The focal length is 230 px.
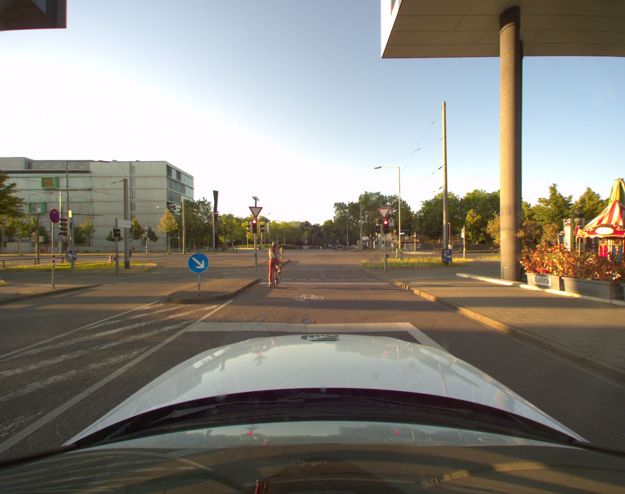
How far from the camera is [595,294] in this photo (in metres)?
5.83

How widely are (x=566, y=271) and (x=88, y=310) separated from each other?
42.0ft

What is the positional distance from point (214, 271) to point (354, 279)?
8950 millimetres

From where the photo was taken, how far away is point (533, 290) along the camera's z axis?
23.7 feet

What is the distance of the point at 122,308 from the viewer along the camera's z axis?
6.25 m

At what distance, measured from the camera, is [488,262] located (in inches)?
739

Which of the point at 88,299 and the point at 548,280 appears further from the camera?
the point at 88,299

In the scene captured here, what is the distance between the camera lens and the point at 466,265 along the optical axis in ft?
54.9

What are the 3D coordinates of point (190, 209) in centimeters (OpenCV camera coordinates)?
(-3372, -961, 6238)

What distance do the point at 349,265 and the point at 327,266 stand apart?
256cm

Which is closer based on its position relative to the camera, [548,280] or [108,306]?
[108,306]

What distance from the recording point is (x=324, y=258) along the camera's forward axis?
88.2ft

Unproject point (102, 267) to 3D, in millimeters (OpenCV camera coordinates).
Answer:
(-16731, 1672, 18236)

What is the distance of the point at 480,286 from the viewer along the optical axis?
8140mm

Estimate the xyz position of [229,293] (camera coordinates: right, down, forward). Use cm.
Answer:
(-270, 146, 722)

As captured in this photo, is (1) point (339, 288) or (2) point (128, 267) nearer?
(1) point (339, 288)

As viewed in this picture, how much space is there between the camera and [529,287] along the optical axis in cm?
763

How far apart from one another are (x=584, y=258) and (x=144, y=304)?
12030 mm

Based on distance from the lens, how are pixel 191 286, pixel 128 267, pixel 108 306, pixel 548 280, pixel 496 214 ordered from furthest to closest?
pixel 128 267
pixel 496 214
pixel 191 286
pixel 548 280
pixel 108 306

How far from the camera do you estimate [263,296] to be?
735 centimetres

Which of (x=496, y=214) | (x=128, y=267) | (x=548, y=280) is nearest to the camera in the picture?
(x=548, y=280)

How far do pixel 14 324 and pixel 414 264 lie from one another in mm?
17930

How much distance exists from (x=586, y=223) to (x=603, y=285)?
3546mm
